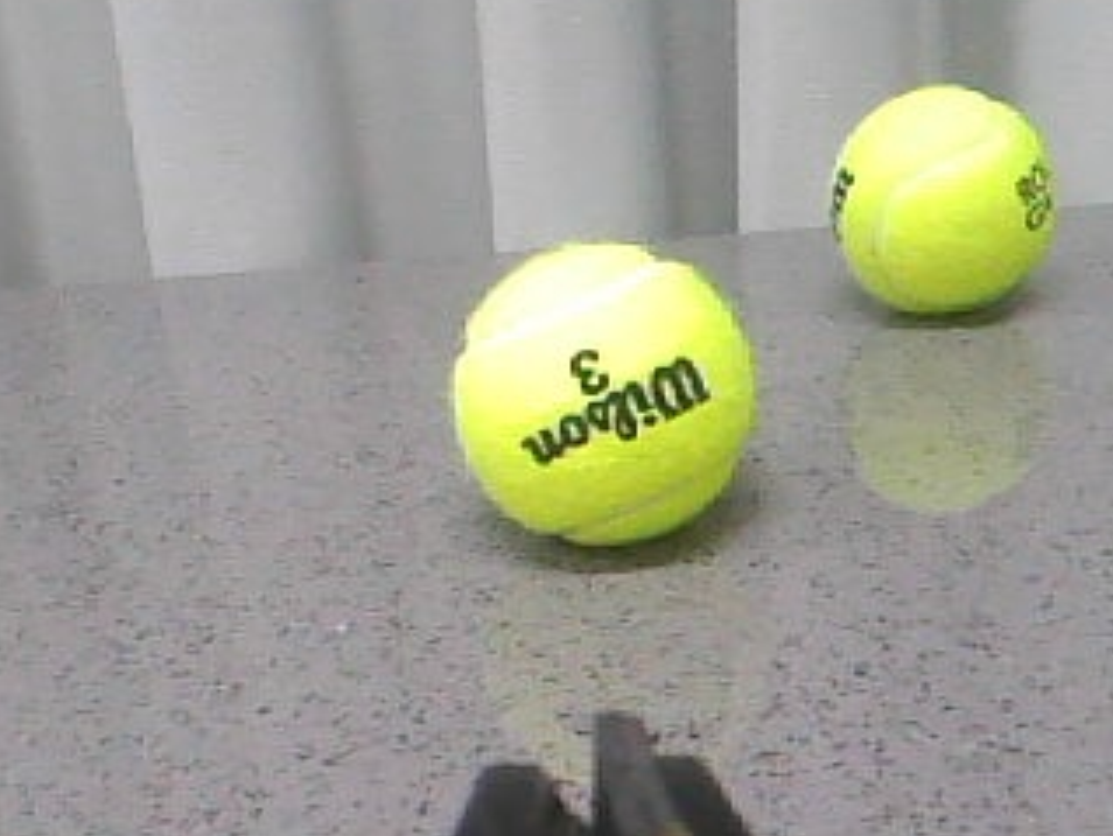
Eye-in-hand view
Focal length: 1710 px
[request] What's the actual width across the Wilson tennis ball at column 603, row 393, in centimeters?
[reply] 6.8 centimeters
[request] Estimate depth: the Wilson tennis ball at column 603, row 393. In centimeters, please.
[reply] 37.2 centimeters
